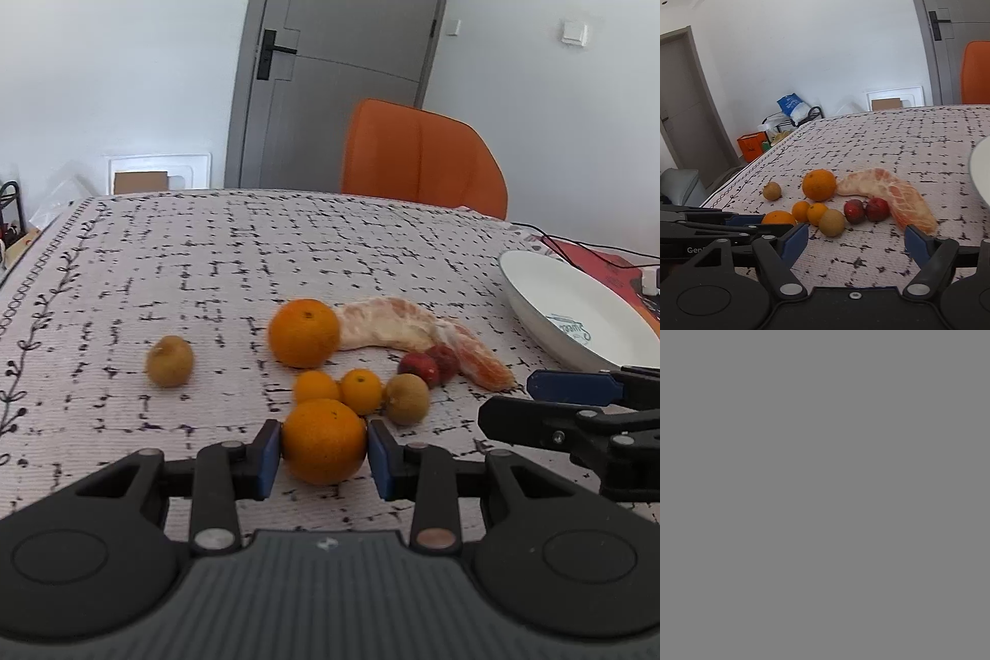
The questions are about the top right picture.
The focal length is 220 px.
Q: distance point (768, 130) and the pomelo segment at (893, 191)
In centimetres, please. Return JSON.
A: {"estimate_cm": 212.5}
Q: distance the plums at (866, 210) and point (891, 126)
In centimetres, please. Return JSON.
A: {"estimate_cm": 24.7}
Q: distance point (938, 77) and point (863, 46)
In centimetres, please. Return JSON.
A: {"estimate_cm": 64.1}
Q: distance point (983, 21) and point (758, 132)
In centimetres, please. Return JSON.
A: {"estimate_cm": 251.1}
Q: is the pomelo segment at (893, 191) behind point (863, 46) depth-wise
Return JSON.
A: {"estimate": false}
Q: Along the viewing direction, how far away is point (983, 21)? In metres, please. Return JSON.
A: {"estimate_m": 0.960}
